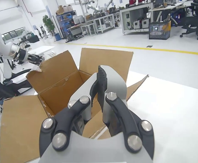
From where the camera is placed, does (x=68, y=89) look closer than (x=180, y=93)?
No

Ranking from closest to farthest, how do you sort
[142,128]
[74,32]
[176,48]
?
1. [142,128]
2. [176,48]
3. [74,32]

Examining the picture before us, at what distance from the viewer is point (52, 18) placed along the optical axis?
5.53 m

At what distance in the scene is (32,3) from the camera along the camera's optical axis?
5.61 metres

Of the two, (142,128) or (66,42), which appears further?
(66,42)

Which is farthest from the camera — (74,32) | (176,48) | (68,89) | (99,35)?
(74,32)

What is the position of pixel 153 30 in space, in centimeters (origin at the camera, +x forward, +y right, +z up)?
(256.7, 147.1, 138.9)

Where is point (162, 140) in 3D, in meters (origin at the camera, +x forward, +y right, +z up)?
(0.326, 0.208, -0.196)

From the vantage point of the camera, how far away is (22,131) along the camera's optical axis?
0.25 meters

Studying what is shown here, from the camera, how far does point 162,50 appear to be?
6.741 ft

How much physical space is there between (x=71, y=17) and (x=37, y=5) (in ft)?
8.37

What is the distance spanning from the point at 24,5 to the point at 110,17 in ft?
17.54

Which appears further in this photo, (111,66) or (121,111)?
(111,66)

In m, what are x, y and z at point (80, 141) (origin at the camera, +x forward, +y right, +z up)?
(0.062, -0.012, -0.037)

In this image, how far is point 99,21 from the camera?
199.90 inches

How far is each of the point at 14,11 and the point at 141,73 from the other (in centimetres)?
808.9

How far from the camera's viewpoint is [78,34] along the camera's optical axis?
5.61m

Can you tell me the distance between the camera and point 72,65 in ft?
1.73

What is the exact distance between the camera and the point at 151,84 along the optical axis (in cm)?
53.7

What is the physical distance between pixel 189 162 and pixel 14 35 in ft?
26.53

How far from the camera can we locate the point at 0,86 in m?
1.60

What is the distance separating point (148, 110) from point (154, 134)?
100 millimetres

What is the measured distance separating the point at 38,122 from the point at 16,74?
2.33 meters
